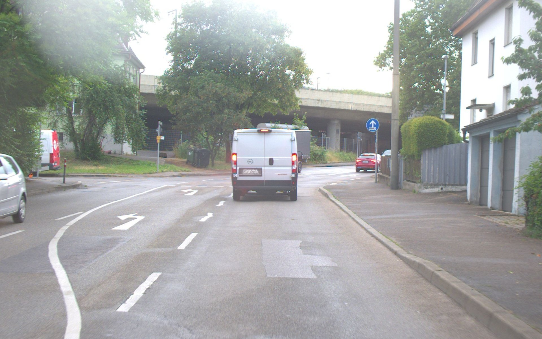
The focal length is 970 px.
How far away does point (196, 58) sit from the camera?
75.8 m

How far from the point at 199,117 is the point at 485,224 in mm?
51873

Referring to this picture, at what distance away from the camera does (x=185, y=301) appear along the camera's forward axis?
10.0m

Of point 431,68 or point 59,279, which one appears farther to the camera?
point 431,68

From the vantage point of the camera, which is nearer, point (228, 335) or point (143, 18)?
point (228, 335)

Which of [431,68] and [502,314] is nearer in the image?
[502,314]

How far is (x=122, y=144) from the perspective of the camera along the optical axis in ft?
235

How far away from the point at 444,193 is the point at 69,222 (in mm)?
14569

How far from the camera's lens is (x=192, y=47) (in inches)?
2949

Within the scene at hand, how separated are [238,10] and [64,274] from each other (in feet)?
210

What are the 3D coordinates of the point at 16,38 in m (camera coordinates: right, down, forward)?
(-7.26, -3.63, 27.80)

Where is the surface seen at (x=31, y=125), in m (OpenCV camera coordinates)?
(-9.08, -1.53, 36.97)

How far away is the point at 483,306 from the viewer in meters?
8.99

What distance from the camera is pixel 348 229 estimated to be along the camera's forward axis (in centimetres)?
1954

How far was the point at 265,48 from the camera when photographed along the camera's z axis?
246 feet

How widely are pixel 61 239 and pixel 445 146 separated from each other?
18182 mm

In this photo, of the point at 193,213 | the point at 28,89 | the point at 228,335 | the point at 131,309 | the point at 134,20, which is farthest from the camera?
the point at 28,89

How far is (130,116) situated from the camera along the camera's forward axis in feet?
207

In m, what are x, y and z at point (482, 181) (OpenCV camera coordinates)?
(6.34, 0.45, 28.70)

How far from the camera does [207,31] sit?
7459 centimetres

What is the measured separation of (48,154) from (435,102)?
2850 centimetres

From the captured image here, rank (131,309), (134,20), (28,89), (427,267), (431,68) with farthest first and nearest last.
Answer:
(431,68) > (28,89) > (134,20) > (427,267) > (131,309)

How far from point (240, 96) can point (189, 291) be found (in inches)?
2403
